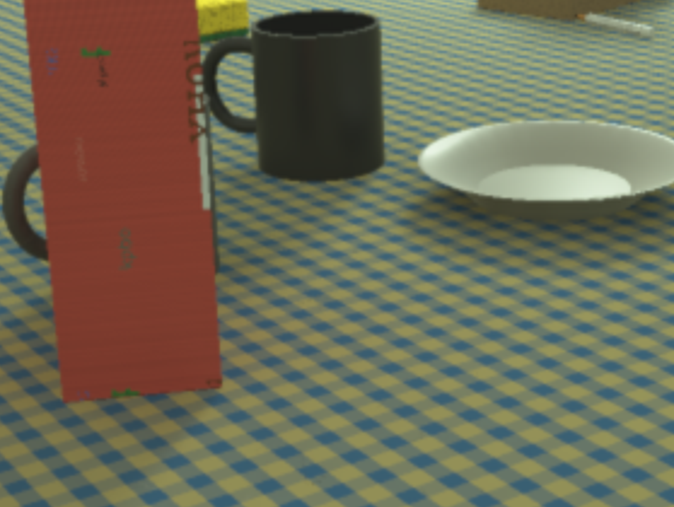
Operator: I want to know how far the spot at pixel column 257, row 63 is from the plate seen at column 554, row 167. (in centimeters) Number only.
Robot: 17.9
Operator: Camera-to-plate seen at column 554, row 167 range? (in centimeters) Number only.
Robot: 85.4
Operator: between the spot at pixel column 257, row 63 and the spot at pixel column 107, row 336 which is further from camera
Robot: spot at pixel column 257, row 63
